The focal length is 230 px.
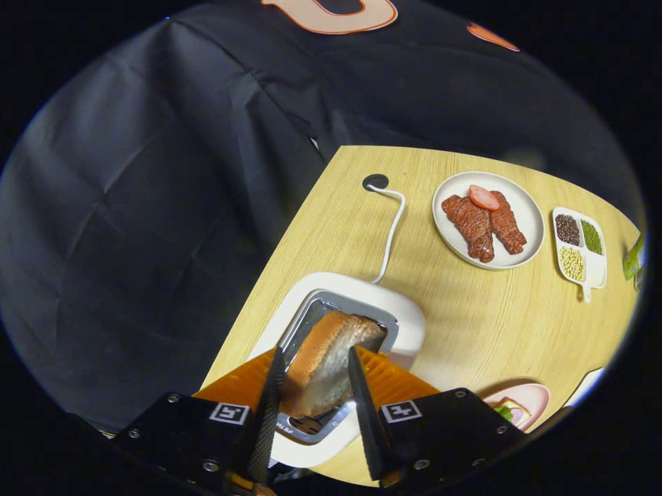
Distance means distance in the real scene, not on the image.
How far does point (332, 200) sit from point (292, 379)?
42.3 centimetres

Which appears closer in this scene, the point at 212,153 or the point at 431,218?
the point at 431,218

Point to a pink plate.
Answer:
(532,395)

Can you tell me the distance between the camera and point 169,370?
21.32 inches

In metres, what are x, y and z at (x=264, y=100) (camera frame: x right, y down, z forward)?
(-0.210, -0.571, 0.576)

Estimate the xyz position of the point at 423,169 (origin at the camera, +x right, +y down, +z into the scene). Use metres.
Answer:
(0.199, -0.194, 0.433)

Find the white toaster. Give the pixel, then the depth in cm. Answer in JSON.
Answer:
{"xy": [355, 293], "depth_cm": 17.8}

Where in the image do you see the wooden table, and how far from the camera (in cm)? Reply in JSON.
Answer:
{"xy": [489, 317], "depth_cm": 25.2}

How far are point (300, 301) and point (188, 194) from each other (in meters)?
0.573

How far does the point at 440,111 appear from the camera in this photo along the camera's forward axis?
1.465ft

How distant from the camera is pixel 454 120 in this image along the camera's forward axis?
445mm

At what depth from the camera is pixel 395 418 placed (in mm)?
54

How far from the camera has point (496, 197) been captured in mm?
315

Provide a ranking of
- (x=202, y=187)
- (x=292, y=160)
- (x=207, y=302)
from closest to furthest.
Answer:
(x=202, y=187), (x=207, y=302), (x=292, y=160)

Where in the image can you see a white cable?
[393, 227]

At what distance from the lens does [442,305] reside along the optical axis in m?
0.291

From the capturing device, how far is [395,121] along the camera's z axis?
58.4 cm

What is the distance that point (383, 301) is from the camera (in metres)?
0.165

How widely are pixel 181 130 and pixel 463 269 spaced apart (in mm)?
774

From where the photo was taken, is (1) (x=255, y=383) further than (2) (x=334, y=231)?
No

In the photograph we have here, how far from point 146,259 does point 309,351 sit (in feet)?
2.007
